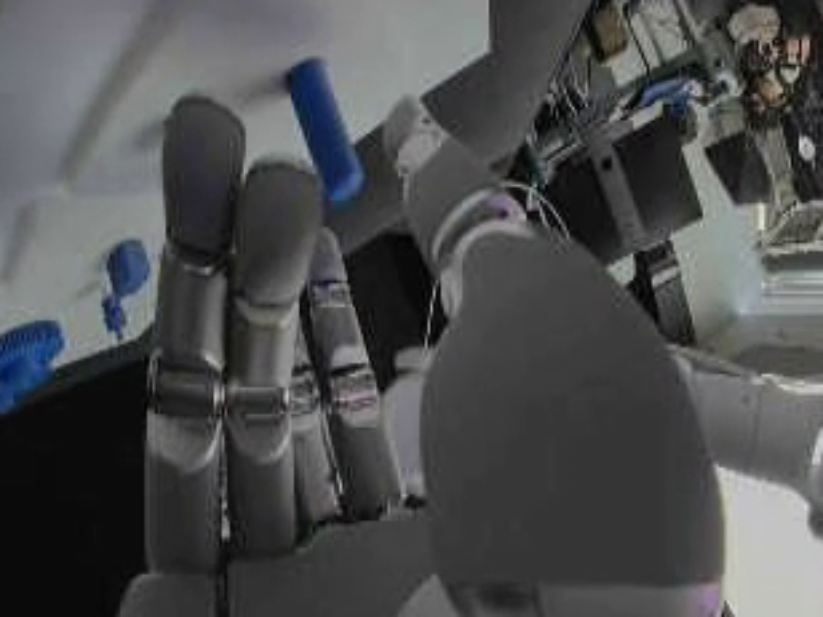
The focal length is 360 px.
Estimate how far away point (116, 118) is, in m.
0.09
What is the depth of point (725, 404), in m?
0.32
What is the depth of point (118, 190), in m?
0.12
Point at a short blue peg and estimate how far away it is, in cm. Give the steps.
Location: (324, 129)
Endpoints: (300, 61), (348, 197)
Apparent span = √((348 − 300)² + (197 − 61)²) = 144 px
Actual span ≈ 4.7 cm
Depth = focal length × actual span / apparent span = 360 × 4.7 / 144 = 11.8 cm
